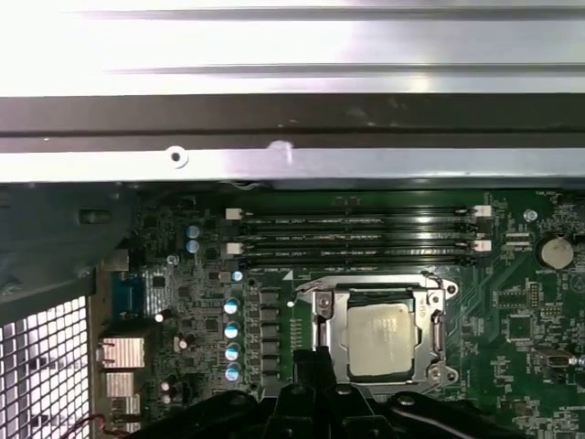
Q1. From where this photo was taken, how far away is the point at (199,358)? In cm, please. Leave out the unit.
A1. 22.8

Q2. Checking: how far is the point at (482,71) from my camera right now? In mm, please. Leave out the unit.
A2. 254

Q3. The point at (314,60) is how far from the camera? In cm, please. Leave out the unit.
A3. 25.2

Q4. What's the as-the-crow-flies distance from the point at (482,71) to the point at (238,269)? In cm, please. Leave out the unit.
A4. 21.8

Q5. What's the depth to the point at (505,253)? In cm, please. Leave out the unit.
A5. 23.0

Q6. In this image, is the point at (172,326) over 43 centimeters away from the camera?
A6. no

